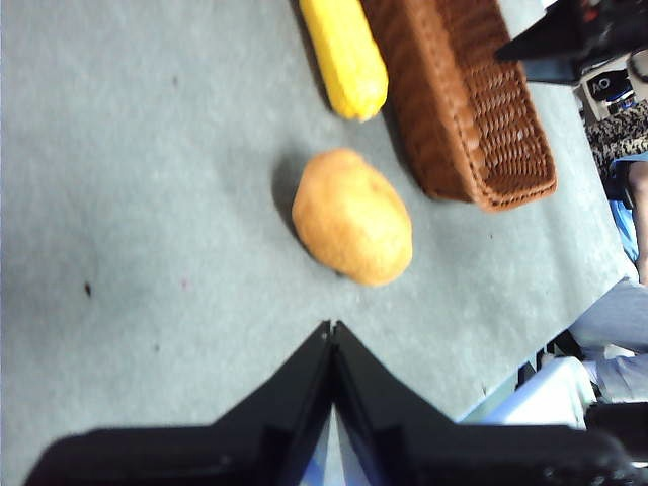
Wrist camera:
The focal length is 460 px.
Check whether the distance from the camera to the potato @ (353, 215) is below 20 in. yes
Give me the depth of point (158, 57). Report lengths in inches. That's 9.7 in.
Depth to point (463, 410), please. Report lengths in inches. Looks like 14.0 in.
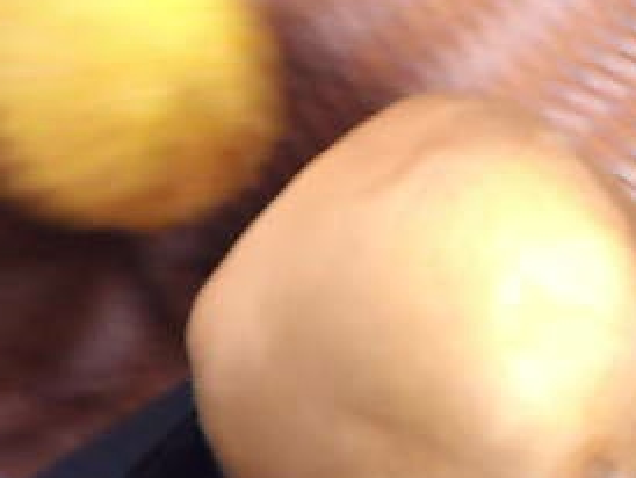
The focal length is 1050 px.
Check whether the distance from the camera to the potato @ (483, 407) is below 5.2 in. yes
Give me the depth of point (228, 442). Report lengths in inches. That's 4.0 in.
Depth to point (221, 284), please. Report lengths in inches. Looks like 4.1 in.
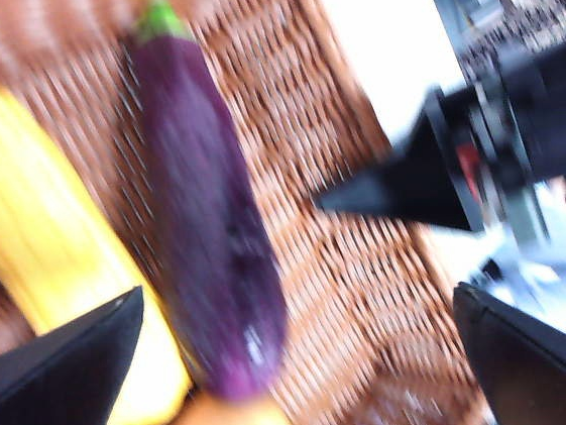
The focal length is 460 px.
Check whether the distance from the camera to point (316, 107) is below 7 in. no
Give me the depth of point (271, 214). Report lengths in inches. That's 9.4 in.
Depth to point (329, 77), please. Report lengths in inches. Looks like 9.2 in.
